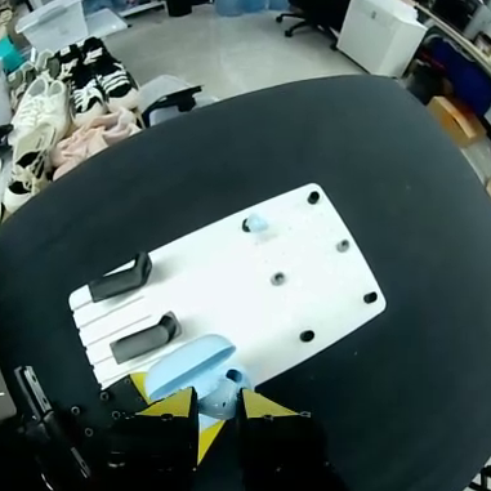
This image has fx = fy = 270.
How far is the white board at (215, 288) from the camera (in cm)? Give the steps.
Real size ≈ 15.9 cm
Opposite edges: (189, 235), (263, 382)
Apparent size = √((263 - 189)² + (382 - 235)²) = 165 px
Distance = focal length × real size / apparent size = 270 × 15.9 / 165 = 26.0 cm
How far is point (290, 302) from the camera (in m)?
0.251
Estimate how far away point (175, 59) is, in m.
1.404
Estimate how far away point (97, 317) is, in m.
0.252
